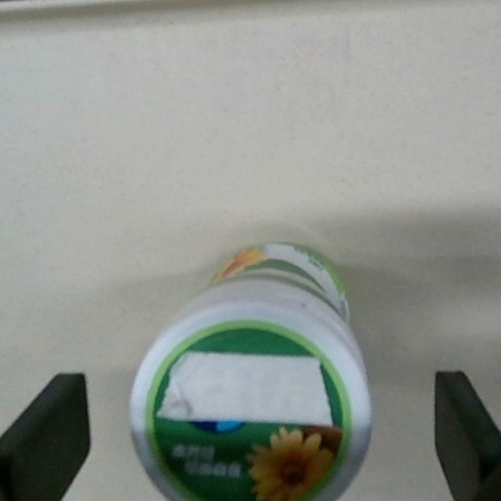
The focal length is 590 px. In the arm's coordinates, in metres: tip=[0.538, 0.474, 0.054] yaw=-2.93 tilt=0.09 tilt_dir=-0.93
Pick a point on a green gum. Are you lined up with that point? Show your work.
Green gum: pixel (250, 419)
Where the gripper would land: (264, 376)
Error right in the image ≈ 0.000 m
Error up in the image ≈ 0.002 m
Image right, in the arm's axes = (cos(yaw), sin(yaw)) = (cos(-2.93), sin(-2.93)) = (-0.978, -0.210)
Image up, in the arm's axes = (-sin(yaw), cos(yaw)) = (0.210, -0.978)
Move = error right · image right + error up · image up = 0.000 · (-0.978, -0.210) + 0.002 · (0.210, -0.978) = (0.000, -0.002) m
Goal = tip + move = (0.538, 0.474) + (0.000, -0.002) = (0.538, 0.472) m
Distance to move = √(0.000² + (-0.002)²) = 0.002 m
Lined up (within 0.02 m)? 0.002 < 0.02, so yes
